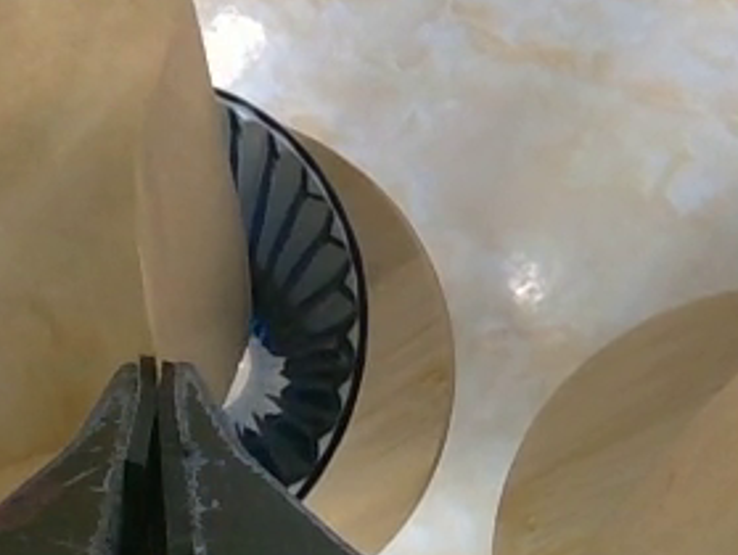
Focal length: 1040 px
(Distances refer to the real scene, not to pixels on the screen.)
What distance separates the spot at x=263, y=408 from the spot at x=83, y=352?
Around 4.4 centimeters
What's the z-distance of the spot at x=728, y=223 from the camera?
Around 35.7 centimeters
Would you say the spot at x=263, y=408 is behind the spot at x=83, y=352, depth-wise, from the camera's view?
Yes
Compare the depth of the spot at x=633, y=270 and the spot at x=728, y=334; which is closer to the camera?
The spot at x=728, y=334
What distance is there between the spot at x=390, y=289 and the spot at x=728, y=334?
Around 6.7 centimeters
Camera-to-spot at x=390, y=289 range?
Around 23.0 centimeters
